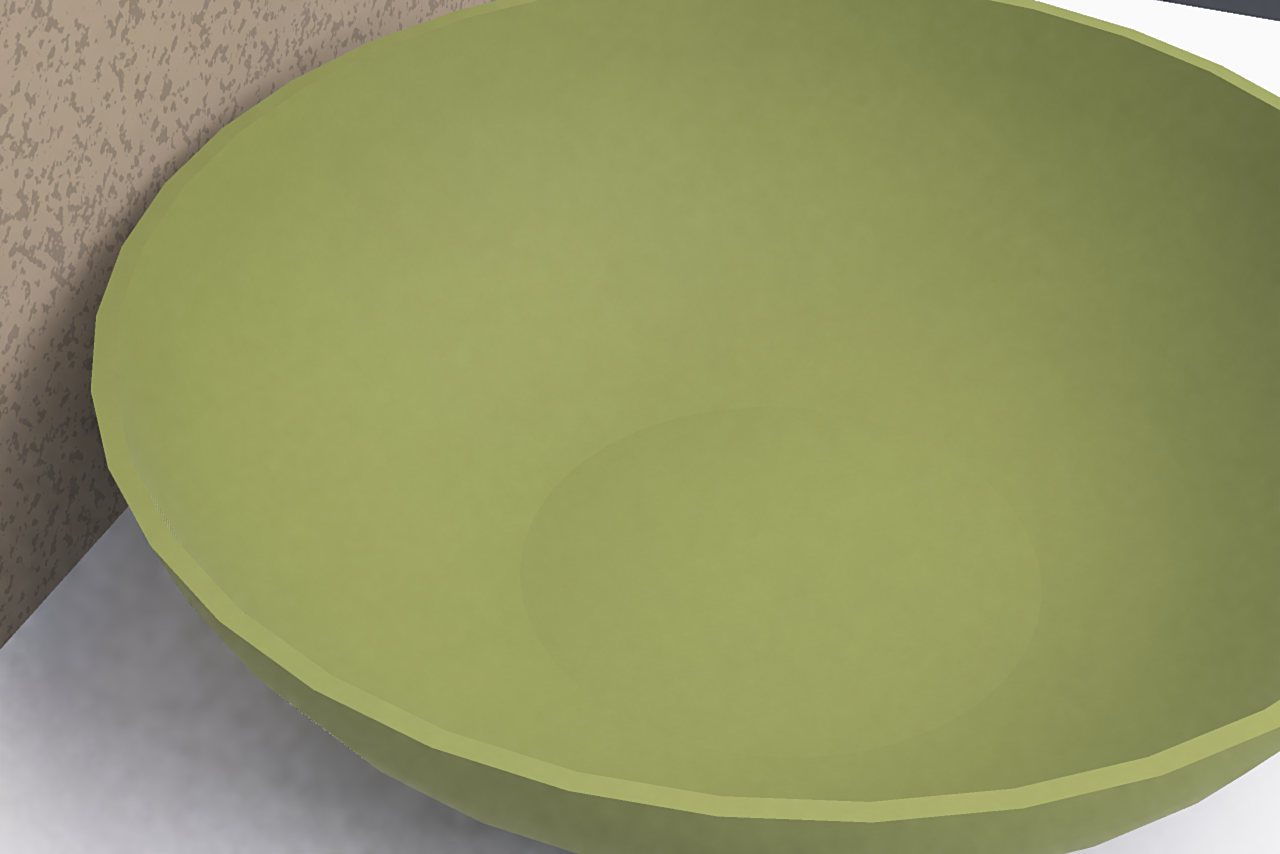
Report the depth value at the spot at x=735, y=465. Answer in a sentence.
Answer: From where the picture was taken, the spot at x=735, y=465 is about 15.5 inches away.
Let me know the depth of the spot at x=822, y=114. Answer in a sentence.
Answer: The spot at x=822, y=114 appears at a camera distance of 16.7 inches.
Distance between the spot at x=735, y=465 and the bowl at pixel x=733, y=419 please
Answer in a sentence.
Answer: The spot at x=735, y=465 and the bowl at pixel x=733, y=419 sit about 0.5 inches from each other.
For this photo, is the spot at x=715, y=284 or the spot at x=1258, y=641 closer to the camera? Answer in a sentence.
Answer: Comparing the spot at x=715, y=284 with the spot at x=1258, y=641, the nearer to the camera is the spot at x=1258, y=641.
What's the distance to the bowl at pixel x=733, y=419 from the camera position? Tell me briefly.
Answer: The bowl at pixel x=733, y=419 sits 15.9 inches from the camera.
